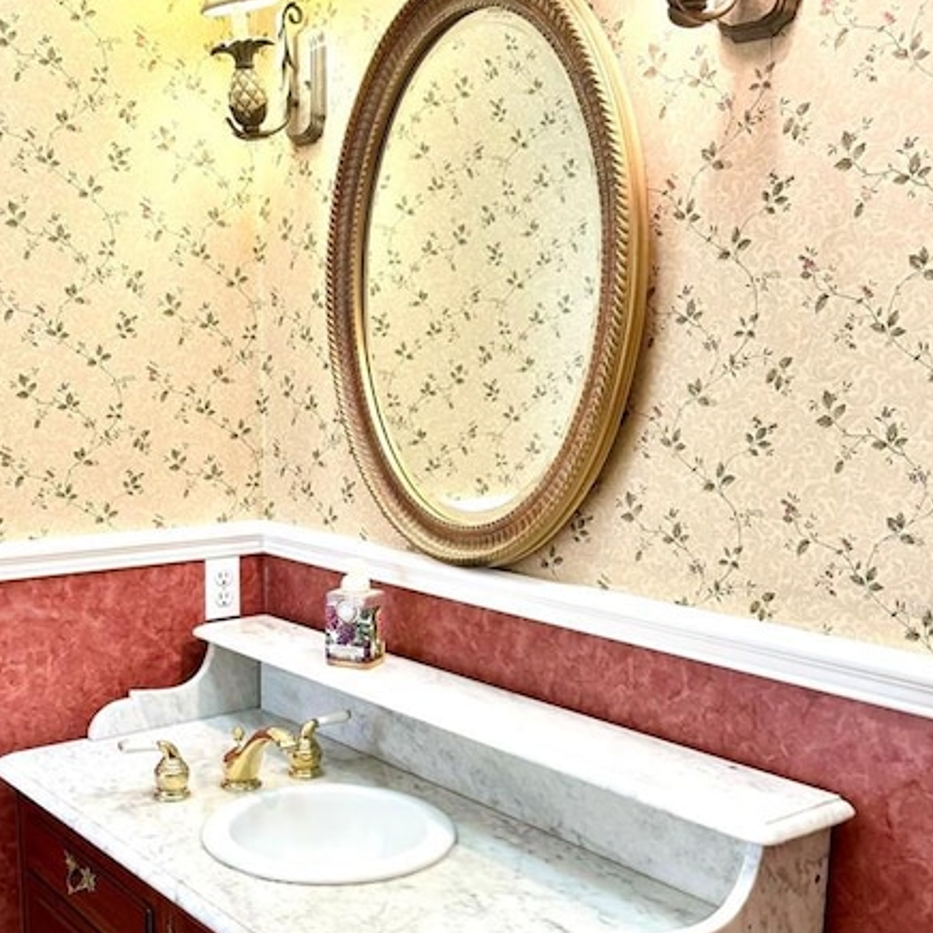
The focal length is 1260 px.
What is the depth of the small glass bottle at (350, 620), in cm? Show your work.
Edge pixels: (352, 573), (355, 667)
Real span ≈ 14.6 cm
Span in pixels = sqrt((355 - 352)^2 + (667 - 573)^2) = 94 px
Distance = focal length * real span / span in pixels = 1260 * 14.6 / 94 = 195.7 cm
